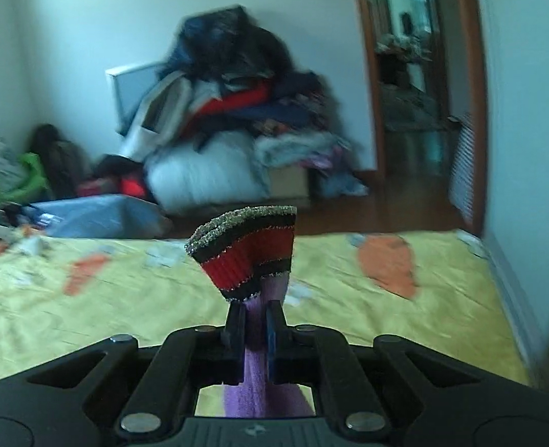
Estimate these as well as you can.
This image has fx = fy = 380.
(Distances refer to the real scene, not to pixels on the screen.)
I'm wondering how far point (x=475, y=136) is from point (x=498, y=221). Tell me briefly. About 11.9 in, straight-line.
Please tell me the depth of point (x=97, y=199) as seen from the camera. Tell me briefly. Depth: 44.0 in.
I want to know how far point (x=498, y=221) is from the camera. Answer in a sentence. The camera is 45.3 in from point (x=498, y=221).
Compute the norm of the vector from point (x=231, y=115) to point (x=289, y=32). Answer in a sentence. I get 27.5 in.
